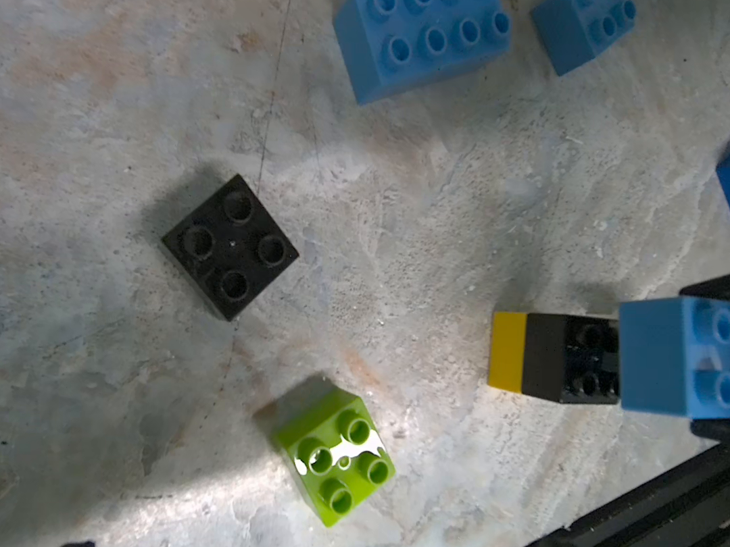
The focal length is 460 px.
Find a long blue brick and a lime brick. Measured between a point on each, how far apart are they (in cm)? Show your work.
Long blue brick: pixel (419, 29), depth ≈ 16.7 cm
Lime brick: pixel (333, 448), depth ≈ 15.5 cm
Offset in the image plane ≈ 14.4 cm
Depth offset = 16.7 − 15.5 = 1.2 cm
Straight-line distance = √(offset in the image plane² + depth offset²) = √(14.4² + 1.2²) = 14.4 cm
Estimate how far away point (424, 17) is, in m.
0.167
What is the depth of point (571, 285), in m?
0.221
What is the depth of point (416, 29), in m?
0.166
